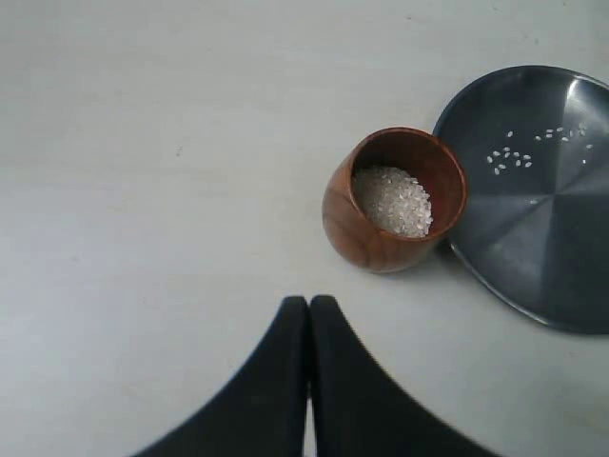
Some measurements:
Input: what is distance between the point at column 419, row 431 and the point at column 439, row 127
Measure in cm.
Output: My estimate is 30.4 centimeters.
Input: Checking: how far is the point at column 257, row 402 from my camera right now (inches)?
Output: Somewhere near 2.8 inches.
